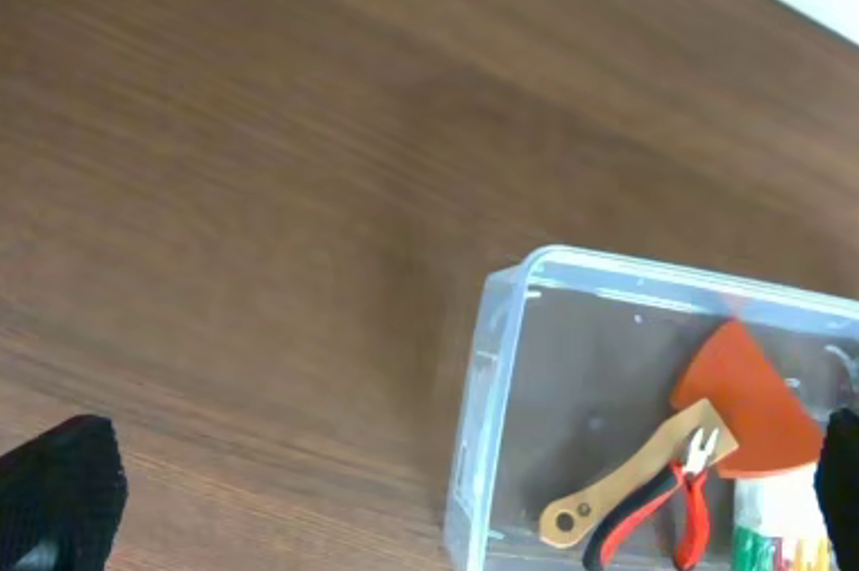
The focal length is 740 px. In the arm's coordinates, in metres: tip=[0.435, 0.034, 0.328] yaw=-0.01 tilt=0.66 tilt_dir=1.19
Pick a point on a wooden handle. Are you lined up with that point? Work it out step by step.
Wooden handle: at (572, 515)
Going straight down, the gripper lands at: (308, 339)
Error right in the image ≈ 0.154 m
Error up in the image ≈ -0.100 m
Image right, in the arm's axes = (cos(yaw), sin(yaw)) = (cos(-0.01), sin(-0.01)) = (1.000, -0.010)
Image up, in the arm's axes = (-sin(yaw), cos(yaw)) = (0.010, 1.000)
Move = error right · image right + error up · image up = 0.154 · (1.000, -0.010) + (-0.100) · (0.010, 1.000) = (0.153, -0.102) m
Target = tip + move = (0.435, 0.034) + (0.153, -0.102) = (0.588, -0.068) m
Length of the move = √(0.153² + (-0.102)²) = 0.184 m
Lined up (within 0.02 m)? 0.184 ≥ 0.02, so no
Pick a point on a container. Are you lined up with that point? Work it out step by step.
Container: at (597, 318)
Going straight down, the gripper lands at: (308, 339)
Error right in the image ≈ 0.179 m
Error up in the image ≈ 0.014 m
Image right, in the arm's axes = (cos(yaw), sin(yaw)) = (cos(-0.01), sin(-0.01)) = (1.000, -0.010)
Image up, in the arm's axes = (-sin(yaw), cos(yaw)) = (0.010, 1.000)
Move = error right · image right + error up · image up = 0.179 · (1.000, -0.010) + 0.014 · (0.010, 1.000) = (0.179, 0.012) m
Target = tip + move = (0.435, 0.034) + (0.179, 0.012) = (0.614, 0.046) m
Length of the move = √(0.179² + 0.012²) = 0.179 m
Lined up (within 0.02 m)? 0.179 ≥ 0.02, so no
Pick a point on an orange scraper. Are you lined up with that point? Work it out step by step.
Orange scraper: at (733, 379)
Going straight down, the gripper lands at: (308, 339)
Error right in the image ≈ 0.261 m
Error up in the image ≈ -0.024 m
Image right, in the arm's axes = (cos(yaw), sin(yaw)) = (cos(-0.01), sin(-0.01)) = (1.000, -0.010)
Image up, in the arm's axes = (-sin(yaw), cos(yaw)) = (0.010, 1.000)
Move = error right · image right + error up · image up = 0.261 · (1.000, -0.010) + (-0.024) · (0.010, 1.000) = (0.261, -0.027) m
Target = tip + move = (0.435, 0.034) + (0.261, -0.027) = (0.696, 0.007) m
Length of the move = √(0.261² + (-0.027)²) = 0.262 m
Lined up (within 0.02 m)? 0.262 ≥ 0.02, so no
